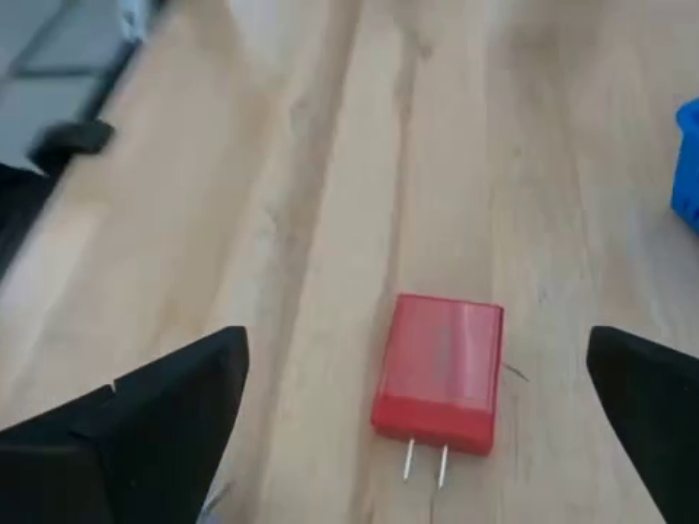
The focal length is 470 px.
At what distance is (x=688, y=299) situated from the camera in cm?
19.6

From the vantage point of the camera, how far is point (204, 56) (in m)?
0.371

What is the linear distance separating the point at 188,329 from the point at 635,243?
0.721 feet

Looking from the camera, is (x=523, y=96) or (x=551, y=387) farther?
(x=523, y=96)

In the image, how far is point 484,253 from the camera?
228 mm

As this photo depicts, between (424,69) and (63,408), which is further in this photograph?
(424,69)

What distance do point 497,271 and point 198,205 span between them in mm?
175

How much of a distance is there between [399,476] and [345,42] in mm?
295

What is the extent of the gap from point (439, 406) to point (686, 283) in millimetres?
129

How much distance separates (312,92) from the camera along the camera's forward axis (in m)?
0.321

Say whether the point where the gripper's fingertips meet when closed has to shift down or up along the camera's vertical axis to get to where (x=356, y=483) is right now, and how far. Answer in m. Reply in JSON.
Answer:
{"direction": "down", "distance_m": 0.068}

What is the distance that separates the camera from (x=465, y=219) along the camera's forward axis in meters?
0.241

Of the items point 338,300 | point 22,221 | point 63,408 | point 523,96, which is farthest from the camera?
point 22,221

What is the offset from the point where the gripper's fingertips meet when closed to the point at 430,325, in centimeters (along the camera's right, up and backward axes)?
(1.6, -0.6, -7.5)

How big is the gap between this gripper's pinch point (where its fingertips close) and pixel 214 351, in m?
0.045

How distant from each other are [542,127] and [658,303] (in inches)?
4.69

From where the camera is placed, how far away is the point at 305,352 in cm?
21.8

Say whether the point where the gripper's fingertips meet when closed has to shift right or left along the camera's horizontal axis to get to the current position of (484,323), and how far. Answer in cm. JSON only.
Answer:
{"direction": "right", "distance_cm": 3.6}

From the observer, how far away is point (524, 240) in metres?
0.227

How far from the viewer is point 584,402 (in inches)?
7.18

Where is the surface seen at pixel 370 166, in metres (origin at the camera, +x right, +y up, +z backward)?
(0.013, 0.055, -0.274)

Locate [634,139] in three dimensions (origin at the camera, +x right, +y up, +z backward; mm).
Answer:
(155, 67, -249)

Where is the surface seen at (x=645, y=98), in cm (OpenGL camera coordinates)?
(17.1, 9.4, -26.2)

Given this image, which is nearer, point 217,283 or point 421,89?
point 217,283

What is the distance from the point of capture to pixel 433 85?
30.2cm

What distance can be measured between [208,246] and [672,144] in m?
0.256

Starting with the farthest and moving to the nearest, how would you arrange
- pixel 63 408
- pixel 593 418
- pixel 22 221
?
1. pixel 22 221
2. pixel 593 418
3. pixel 63 408
